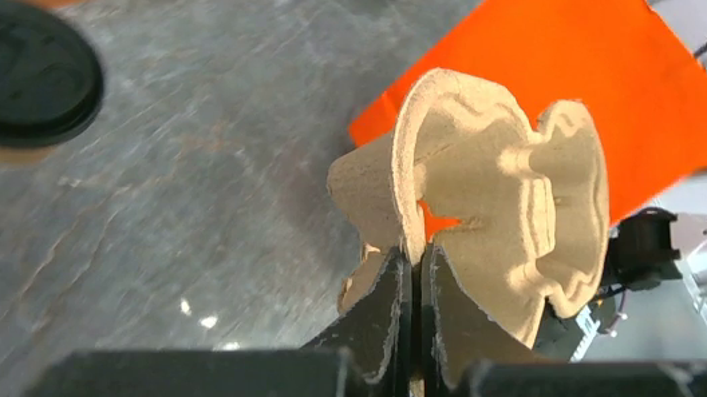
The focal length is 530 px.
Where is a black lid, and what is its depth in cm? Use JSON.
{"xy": [46, 79], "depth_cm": 28.6}
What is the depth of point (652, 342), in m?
0.818
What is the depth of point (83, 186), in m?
0.375
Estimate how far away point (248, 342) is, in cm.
42.1
